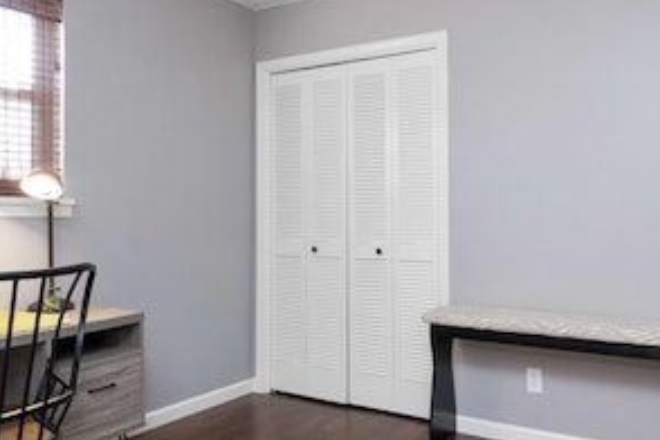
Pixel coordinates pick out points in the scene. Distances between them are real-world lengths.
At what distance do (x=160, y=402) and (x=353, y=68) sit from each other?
6.95 ft

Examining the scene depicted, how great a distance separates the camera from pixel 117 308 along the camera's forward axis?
115 inches

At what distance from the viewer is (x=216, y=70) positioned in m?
3.62

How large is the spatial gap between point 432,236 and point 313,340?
3.39ft

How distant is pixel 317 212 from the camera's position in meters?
3.60

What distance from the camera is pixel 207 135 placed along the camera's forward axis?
11.7 feet

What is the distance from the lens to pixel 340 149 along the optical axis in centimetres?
350

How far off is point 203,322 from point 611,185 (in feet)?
7.69

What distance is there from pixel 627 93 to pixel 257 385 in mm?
2732

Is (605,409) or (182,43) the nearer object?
(605,409)

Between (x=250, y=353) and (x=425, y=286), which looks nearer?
(x=425, y=286)

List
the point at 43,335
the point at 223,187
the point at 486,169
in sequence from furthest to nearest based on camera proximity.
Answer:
the point at 223,187 → the point at 486,169 → the point at 43,335

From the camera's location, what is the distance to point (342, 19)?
137 inches

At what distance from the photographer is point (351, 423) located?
3195 millimetres

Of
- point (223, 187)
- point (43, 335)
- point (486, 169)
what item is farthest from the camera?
point (223, 187)

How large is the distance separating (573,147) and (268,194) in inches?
75.3

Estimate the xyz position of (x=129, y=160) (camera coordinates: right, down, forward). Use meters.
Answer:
(-0.98, -0.29, 3.16)

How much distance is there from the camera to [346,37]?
11.3ft

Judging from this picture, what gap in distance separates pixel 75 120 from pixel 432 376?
212 cm

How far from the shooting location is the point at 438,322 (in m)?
2.70

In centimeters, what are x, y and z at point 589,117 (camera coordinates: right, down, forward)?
(121, -47, 262)

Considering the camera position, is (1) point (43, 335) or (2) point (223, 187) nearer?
(1) point (43, 335)

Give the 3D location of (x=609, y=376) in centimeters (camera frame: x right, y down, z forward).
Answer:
(128, 72, 253)
